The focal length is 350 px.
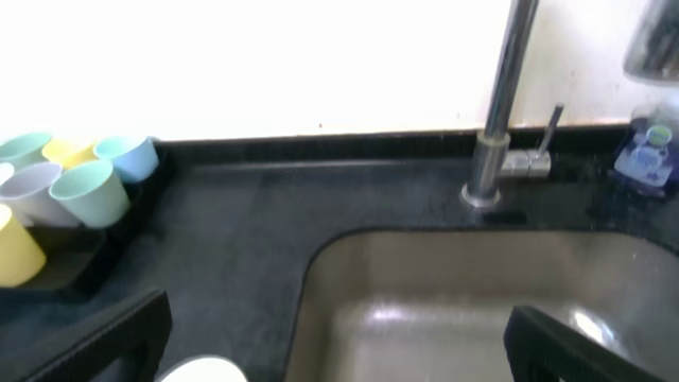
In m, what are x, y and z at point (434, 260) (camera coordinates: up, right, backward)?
(-0.092, 0.135, -0.484)

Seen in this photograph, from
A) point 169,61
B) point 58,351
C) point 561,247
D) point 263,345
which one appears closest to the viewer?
point 58,351

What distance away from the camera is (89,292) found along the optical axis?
1.367 feet

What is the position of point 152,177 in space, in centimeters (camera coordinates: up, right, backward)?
(2.5, -28.4, -52.9)

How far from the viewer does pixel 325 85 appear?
1.683ft

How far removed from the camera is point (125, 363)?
81 mm

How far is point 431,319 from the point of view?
54.2 cm

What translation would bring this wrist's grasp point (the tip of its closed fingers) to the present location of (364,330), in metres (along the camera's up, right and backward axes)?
(-0.182, 0.041, -0.442)

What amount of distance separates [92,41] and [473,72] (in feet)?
1.796

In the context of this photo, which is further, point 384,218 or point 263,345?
point 384,218

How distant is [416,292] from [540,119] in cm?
31.7

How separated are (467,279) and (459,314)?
0.072 meters

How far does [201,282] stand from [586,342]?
16.28 inches

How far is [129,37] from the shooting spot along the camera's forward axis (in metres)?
0.493

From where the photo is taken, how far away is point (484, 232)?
44.5 centimetres

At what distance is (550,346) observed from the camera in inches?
3.07

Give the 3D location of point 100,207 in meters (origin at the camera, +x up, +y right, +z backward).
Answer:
(-0.017, -0.306, -0.444)

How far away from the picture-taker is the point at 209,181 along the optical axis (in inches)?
22.28

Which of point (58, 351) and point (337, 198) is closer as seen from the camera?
point (58, 351)

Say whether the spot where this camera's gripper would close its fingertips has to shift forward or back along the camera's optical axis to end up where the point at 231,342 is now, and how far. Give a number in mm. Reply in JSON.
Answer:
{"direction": "forward", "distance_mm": 257}

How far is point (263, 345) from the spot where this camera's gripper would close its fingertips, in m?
0.289

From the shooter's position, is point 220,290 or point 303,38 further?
point 303,38

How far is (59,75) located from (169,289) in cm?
40.5

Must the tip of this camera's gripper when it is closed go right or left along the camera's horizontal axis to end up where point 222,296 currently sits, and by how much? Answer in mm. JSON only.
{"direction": "left", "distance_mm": 133}

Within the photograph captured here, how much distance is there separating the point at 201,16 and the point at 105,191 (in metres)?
0.263

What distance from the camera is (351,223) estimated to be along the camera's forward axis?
466 millimetres

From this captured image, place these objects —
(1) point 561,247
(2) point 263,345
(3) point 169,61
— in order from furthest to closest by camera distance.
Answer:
(3) point 169,61 > (1) point 561,247 > (2) point 263,345
